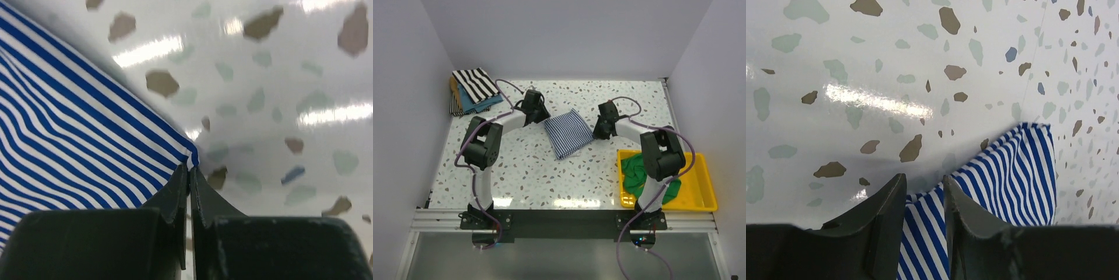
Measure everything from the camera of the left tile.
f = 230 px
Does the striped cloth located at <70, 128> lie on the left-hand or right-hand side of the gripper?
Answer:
left
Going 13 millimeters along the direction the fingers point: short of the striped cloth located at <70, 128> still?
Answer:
yep
